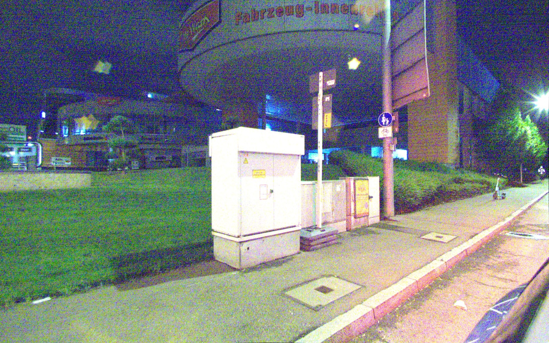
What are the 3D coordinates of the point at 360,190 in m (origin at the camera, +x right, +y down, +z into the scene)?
(2.15, 0.50, 6.77)

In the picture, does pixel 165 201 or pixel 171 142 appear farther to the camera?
pixel 171 142

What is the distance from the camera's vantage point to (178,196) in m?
7.54

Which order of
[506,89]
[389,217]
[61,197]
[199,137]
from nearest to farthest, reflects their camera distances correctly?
[61,197] → [389,217] → [506,89] → [199,137]

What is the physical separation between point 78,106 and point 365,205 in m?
55.9

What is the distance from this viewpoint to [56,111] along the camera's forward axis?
53.4 meters

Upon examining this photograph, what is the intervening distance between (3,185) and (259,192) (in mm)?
5865

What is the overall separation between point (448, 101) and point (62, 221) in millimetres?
27257

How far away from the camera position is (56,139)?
175 ft

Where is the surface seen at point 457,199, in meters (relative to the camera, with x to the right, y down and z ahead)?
(8.48, 1.36, 12.91)

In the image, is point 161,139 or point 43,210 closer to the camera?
point 43,210

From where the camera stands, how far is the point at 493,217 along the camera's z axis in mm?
8097

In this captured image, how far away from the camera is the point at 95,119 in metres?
53.8

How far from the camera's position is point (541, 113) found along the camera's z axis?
179 ft

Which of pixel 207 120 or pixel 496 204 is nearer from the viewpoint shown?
pixel 496 204

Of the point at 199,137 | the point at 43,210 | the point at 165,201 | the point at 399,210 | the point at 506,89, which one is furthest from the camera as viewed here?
the point at 199,137

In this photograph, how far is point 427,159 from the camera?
82.0ft

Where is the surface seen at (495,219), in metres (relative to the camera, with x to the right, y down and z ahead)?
(6.26, 1.37, 7.90)

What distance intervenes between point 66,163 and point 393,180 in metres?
62.3

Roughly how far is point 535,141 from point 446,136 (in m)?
11.0

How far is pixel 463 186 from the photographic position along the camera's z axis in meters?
16.7

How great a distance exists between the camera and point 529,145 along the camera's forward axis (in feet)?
88.9

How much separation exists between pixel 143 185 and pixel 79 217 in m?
3.39
